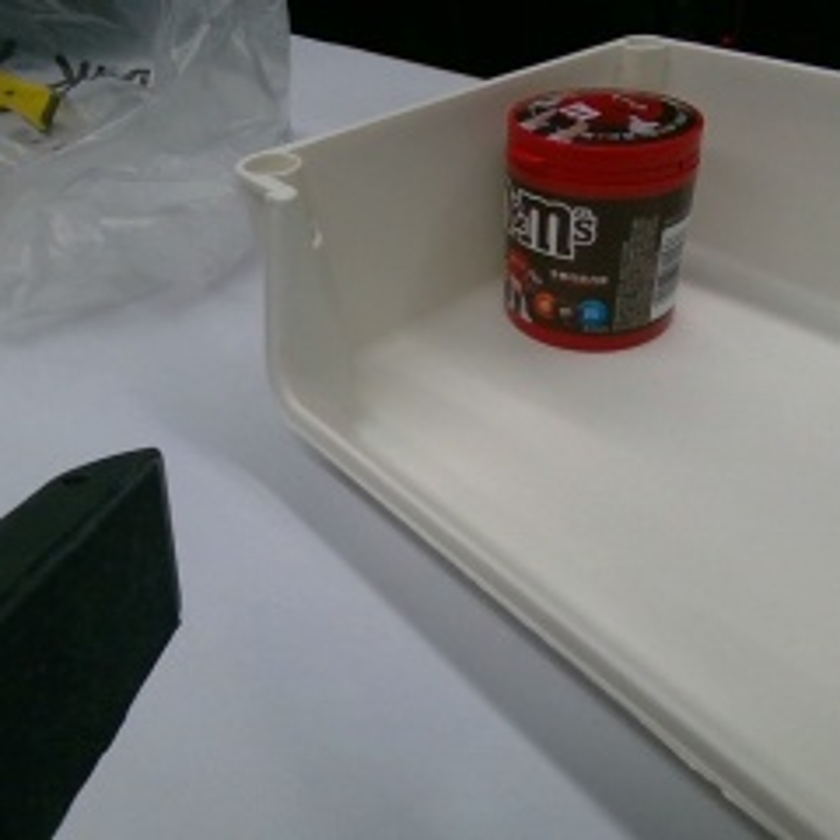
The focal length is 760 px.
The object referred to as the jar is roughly 89 millimeters long.
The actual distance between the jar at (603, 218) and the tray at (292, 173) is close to 100 millimeters.
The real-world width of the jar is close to 59 millimeters.
